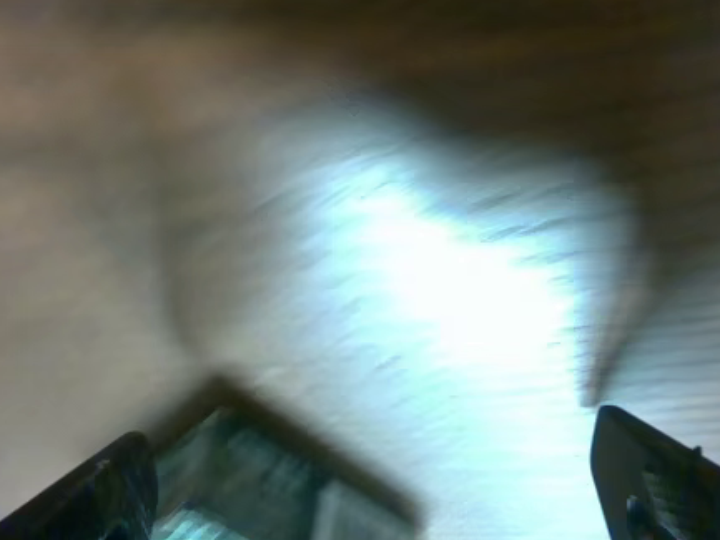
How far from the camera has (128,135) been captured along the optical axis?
0.271ft

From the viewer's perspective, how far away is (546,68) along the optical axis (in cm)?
6.8

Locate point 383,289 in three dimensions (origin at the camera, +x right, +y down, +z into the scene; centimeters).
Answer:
(0.4, 0.3, 9.3)

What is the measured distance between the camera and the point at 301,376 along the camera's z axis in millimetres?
110

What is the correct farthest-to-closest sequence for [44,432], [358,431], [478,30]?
1. [44,432]
2. [358,431]
3. [478,30]

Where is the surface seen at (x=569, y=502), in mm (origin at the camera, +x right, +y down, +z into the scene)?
(47, 53, 122)

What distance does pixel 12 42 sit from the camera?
0.250 ft

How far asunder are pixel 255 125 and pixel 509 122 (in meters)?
0.036

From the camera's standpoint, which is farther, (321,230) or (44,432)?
(44,432)

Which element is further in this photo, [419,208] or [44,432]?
[44,432]

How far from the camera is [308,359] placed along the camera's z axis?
10.7 cm

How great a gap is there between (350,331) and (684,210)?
2.25 inches

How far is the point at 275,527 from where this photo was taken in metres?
0.107

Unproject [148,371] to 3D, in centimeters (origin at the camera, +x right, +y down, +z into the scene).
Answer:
(-4.6, 2.2, 11.6)

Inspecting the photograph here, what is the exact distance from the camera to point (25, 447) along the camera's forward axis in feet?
0.473

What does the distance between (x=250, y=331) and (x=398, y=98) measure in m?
0.054

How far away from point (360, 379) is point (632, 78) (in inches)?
2.76

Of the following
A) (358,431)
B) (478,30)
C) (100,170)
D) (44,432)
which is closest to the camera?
(478,30)

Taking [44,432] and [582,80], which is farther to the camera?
[44,432]

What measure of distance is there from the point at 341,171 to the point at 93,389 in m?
0.084

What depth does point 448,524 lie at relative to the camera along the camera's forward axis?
0.135m

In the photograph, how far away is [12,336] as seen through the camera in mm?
117

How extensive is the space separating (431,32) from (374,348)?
0.186 ft
